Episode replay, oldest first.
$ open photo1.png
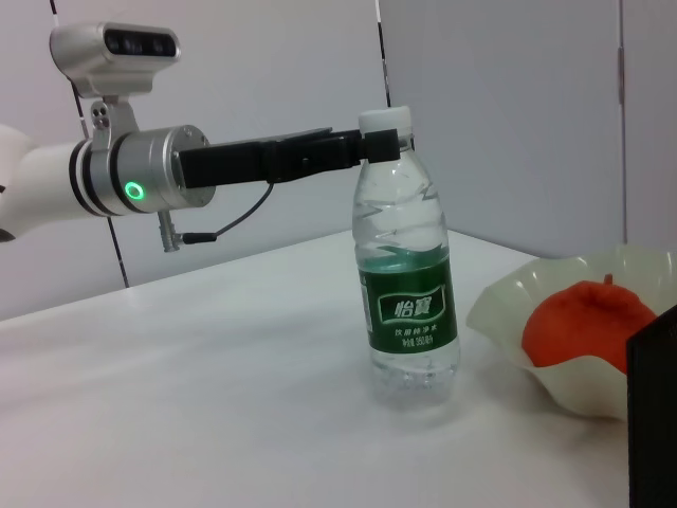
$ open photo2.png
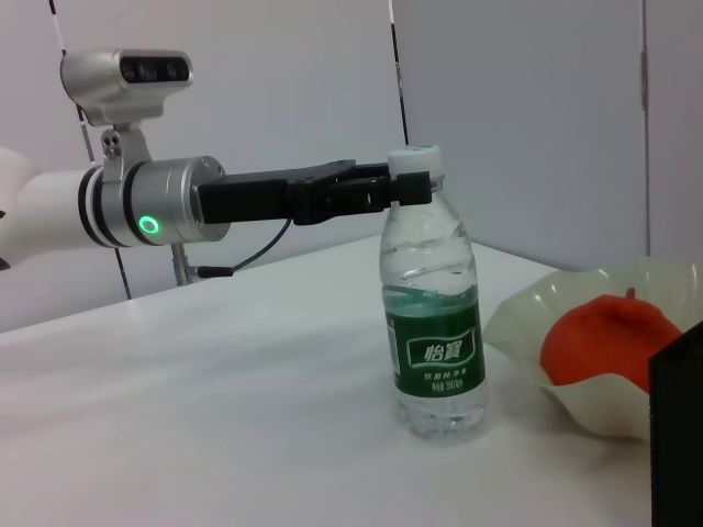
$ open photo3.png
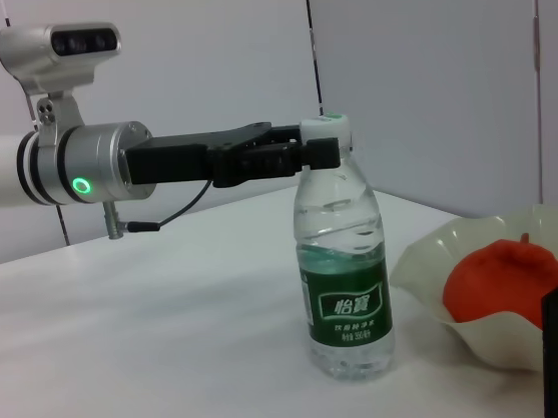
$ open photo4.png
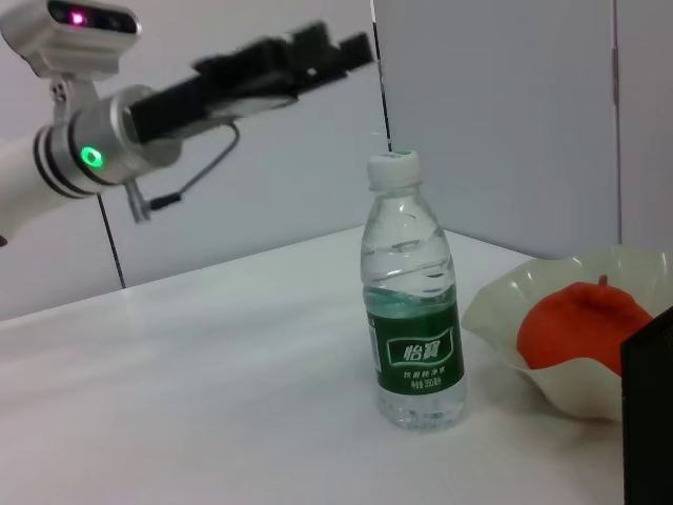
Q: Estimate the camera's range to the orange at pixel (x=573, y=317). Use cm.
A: 41.3 cm
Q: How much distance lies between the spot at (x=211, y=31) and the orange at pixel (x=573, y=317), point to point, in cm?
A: 59.7 cm
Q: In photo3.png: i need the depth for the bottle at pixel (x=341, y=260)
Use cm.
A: 38.7 cm
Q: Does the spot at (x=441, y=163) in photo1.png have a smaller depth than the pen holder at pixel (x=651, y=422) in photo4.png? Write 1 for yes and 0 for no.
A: 0
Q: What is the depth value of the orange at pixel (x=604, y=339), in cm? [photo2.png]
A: 40.8 cm
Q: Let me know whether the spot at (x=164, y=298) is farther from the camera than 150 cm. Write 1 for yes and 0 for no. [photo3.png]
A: 0
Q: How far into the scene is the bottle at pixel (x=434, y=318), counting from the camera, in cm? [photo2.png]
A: 38.7 cm
